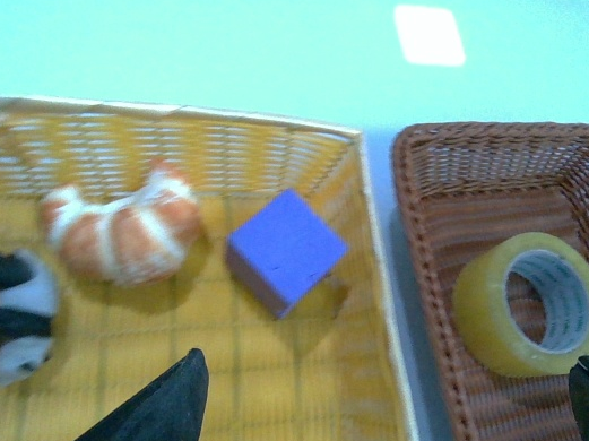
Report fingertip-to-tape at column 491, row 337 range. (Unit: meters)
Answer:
Around 0.247 metres
